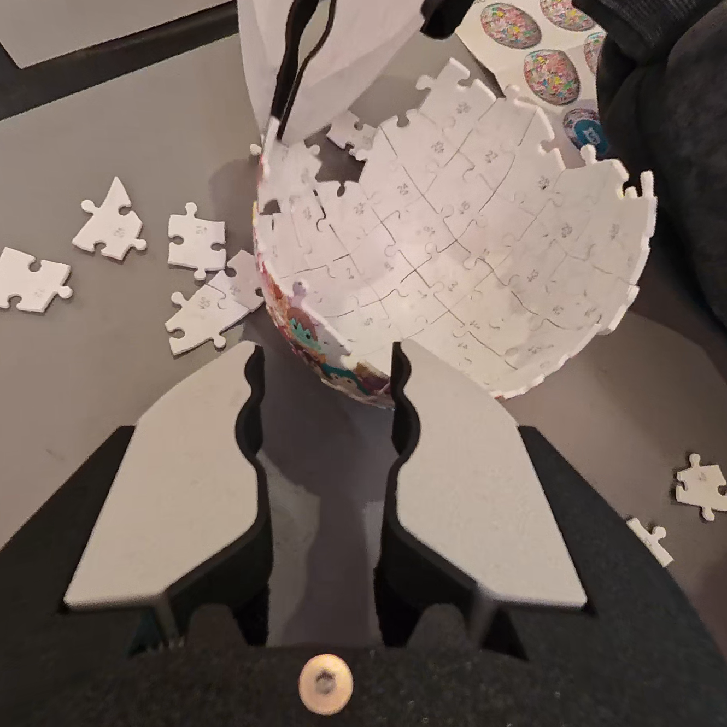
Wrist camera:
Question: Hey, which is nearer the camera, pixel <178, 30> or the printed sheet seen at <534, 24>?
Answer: Pixel <178, 30>.

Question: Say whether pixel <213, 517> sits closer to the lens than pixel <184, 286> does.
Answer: Yes.

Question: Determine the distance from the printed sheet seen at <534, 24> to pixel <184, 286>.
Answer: 0.321 m.

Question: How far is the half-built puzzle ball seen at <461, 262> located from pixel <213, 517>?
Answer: 0.174 m.

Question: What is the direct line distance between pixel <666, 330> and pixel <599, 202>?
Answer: 0.154 m.

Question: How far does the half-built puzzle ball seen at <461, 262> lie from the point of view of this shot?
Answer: 0.212 m.

